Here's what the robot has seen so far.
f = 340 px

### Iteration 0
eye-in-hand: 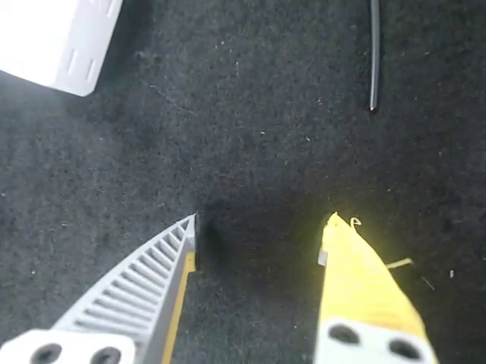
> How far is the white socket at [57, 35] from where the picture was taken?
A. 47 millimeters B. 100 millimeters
B

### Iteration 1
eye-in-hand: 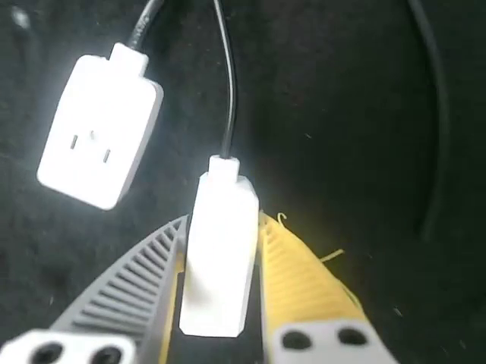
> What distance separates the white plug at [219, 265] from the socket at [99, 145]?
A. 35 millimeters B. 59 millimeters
B
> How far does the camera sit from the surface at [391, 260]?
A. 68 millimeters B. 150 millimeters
B
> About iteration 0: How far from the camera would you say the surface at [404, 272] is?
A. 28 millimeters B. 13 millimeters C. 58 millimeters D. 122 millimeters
D

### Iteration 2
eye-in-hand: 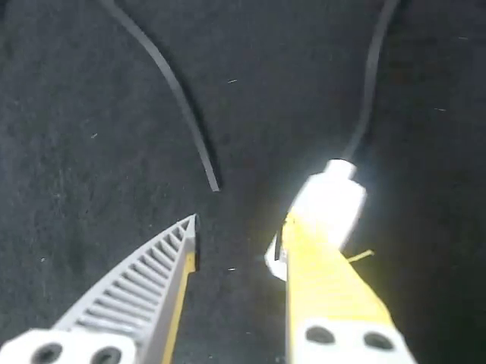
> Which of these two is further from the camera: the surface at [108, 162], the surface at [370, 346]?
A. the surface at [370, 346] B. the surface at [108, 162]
B

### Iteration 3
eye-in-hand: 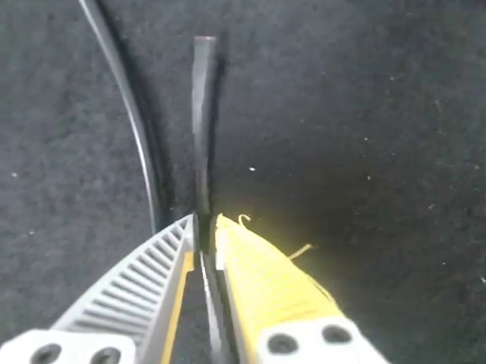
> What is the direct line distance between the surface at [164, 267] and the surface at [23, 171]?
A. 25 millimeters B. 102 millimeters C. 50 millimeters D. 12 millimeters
C
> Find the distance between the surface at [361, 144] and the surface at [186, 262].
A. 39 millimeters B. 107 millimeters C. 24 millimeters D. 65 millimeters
D

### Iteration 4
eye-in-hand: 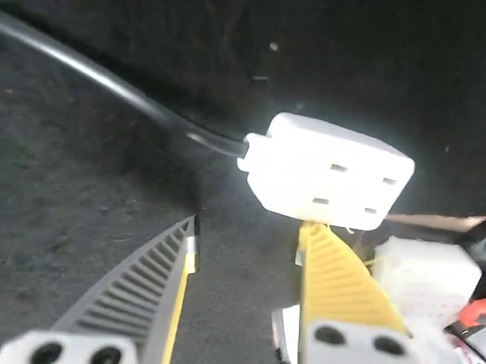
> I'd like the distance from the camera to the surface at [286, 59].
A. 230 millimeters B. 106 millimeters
B
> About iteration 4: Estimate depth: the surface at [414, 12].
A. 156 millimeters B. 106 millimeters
B
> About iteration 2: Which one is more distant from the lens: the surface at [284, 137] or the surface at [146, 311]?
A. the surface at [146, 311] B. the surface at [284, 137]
B
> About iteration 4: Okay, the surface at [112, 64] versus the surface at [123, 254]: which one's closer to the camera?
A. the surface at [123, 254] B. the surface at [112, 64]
B
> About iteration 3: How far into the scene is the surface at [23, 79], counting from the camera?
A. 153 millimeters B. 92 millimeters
B
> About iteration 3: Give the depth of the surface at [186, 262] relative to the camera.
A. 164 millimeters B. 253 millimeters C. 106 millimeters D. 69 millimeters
C
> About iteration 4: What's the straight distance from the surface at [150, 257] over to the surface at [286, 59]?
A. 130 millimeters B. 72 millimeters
B
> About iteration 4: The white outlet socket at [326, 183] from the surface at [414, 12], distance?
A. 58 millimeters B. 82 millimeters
A
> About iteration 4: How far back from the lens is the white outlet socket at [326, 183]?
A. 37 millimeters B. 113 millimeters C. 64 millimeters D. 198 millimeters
B
